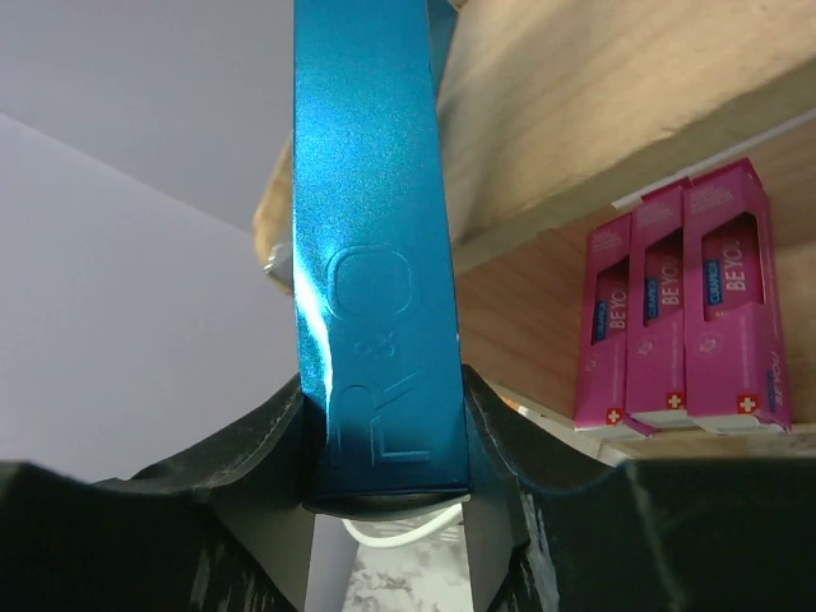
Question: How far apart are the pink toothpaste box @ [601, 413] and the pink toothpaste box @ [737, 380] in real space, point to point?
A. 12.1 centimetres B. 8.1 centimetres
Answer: B

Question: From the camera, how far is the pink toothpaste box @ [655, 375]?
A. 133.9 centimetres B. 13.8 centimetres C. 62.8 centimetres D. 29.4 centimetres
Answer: D

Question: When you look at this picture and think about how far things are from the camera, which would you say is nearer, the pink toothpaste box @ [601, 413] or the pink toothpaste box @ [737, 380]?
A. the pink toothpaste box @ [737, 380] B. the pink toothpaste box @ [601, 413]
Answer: A

